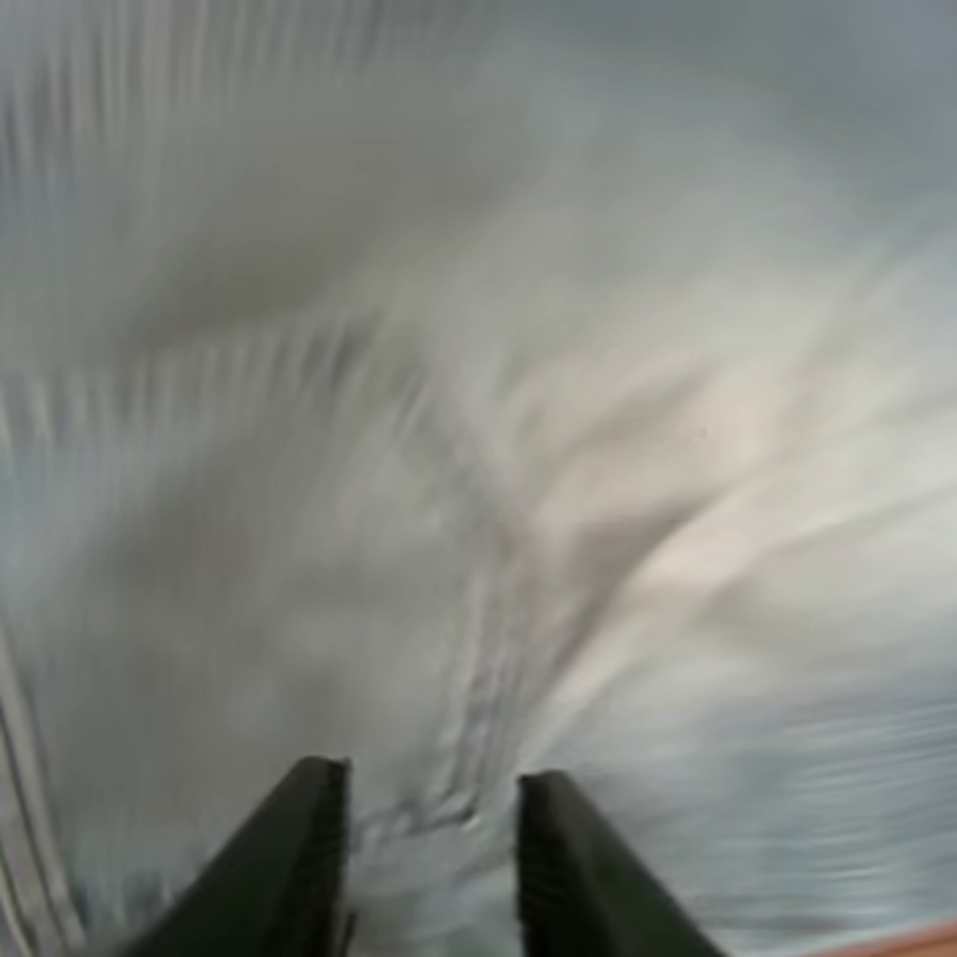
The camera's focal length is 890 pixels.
Report fingertip-to-thick stitched denim seen at (463, 392) range. (in millimeters)
130 millimeters
